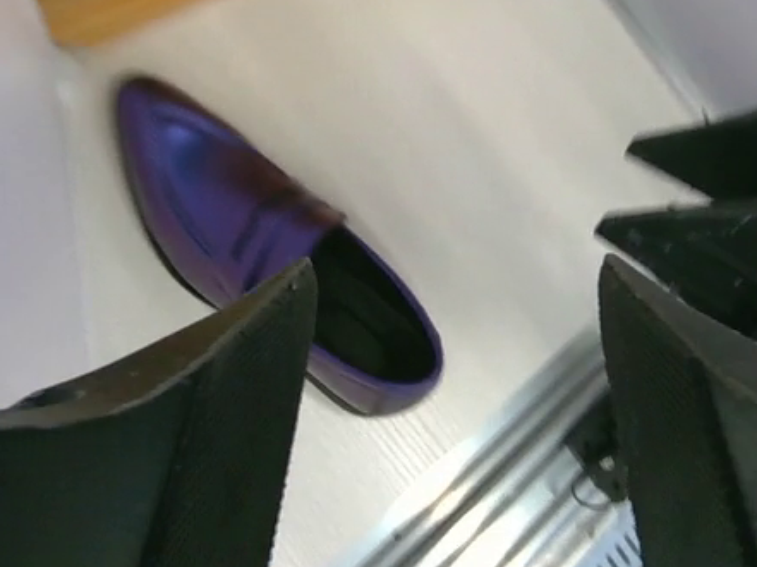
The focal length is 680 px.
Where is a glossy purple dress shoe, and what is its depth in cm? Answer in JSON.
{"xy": [227, 217], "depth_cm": 44.9}
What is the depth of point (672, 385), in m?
0.095
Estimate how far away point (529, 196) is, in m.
0.607
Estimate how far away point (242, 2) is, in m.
0.568
